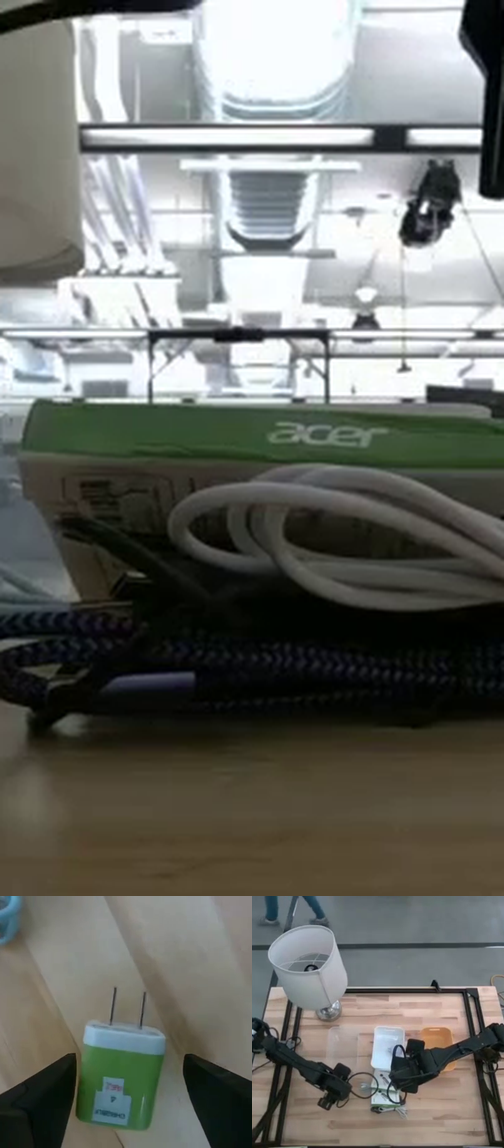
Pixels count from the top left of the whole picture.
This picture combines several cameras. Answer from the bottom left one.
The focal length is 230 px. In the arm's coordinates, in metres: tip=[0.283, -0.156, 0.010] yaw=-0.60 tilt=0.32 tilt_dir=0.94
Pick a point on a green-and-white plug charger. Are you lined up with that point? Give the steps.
Green-and-white plug charger: at (119, 1079)
Spot straight below the gripper: (131, 1063)
Gap right in the image ≈ -0.007 m
Gap up in the image ≈ -0.002 m
Image right, in the arm's axes = (cos(yaw), sin(yaw)) = (cos(-0.60), sin(-0.60)) = (0.825, -0.565)
Image up, in the arm's axes = (-sin(yaw), cos(yaw)) = (0.565, 0.825)
Move = gap right · image right + gap up · image up = -0.007 · (0.825, -0.565) + (-0.002) · (0.565, 0.825) = (-0.007, 0.002) m
Goal = tip + move = (0.283, -0.156) + (-0.007, 0.002) = (0.276, -0.154) m
Distance to move = √((-0.007)² + 0.002²) = 0.007 m
Lined up (within 0.02 m)? 0.007 < 0.02, so yes
